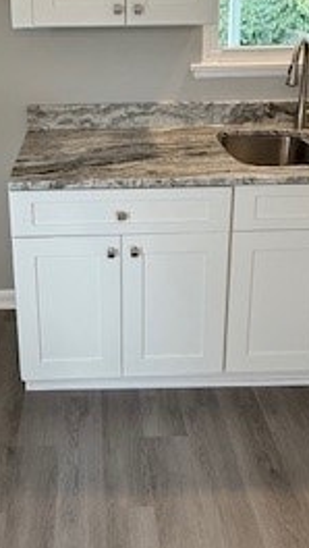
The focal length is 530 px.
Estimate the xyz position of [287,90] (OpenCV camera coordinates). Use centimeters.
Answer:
(59, -82, 232)

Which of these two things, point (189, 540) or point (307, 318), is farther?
point (307, 318)

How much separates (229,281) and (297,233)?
0.29 metres

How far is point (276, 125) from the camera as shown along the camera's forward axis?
230cm

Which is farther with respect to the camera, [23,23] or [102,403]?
[102,403]

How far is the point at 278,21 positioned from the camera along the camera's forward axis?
2.21 meters

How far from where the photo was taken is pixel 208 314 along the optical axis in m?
2.09

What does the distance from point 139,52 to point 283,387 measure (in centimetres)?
144

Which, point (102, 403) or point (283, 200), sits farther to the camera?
point (102, 403)

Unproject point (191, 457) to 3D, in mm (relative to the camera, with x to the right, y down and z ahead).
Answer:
(109, 561, 2042)

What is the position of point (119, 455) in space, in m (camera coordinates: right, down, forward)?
(-0.13, 0.56, 2.03)

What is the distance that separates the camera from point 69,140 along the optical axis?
2116 mm

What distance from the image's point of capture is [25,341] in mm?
2071

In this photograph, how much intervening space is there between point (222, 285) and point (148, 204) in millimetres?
414

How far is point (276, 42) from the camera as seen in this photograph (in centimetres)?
226

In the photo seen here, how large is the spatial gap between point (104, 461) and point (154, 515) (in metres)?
0.24

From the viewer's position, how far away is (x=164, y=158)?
195 cm

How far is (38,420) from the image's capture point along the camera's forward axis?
2134 millimetres

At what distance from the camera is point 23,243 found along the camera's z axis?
1864 millimetres

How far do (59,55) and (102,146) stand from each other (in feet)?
1.53

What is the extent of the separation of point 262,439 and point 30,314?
2.97ft
